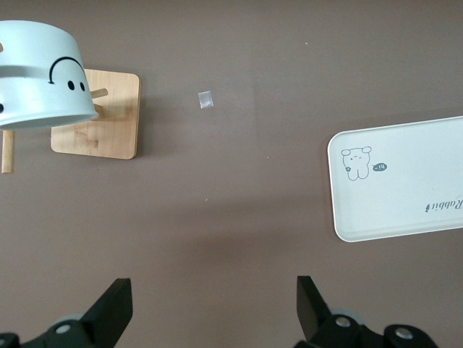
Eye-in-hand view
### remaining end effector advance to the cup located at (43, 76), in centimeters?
Only counting the approach direction, the cup located at (43, 76) is forward of the fingertip plane by 10.3 centimeters.

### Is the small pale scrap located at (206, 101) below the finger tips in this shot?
No.

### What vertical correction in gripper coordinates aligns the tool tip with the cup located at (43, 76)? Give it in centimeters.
The up/down offset of the cup located at (43, 76) from the tool axis, in gripper coordinates, is 14.6 centimeters up.

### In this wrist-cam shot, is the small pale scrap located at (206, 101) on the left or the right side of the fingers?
The small pale scrap located at (206, 101) lies to the gripper's left.

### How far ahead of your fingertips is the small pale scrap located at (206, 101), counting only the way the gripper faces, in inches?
To be level with the small pale scrap located at (206, 101), the gripper must still advance 15.2 inches.

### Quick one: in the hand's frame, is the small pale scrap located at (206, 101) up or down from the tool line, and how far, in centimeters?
In the gripper's frame, the vertical correction needed to align with the small pale scrap located at (206, 101) is 17.4 centimeters up.

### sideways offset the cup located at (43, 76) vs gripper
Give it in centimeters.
The sideways correction needed to align the end effector with the cup located at (43, 76) is 16.5 centimeters to the left.

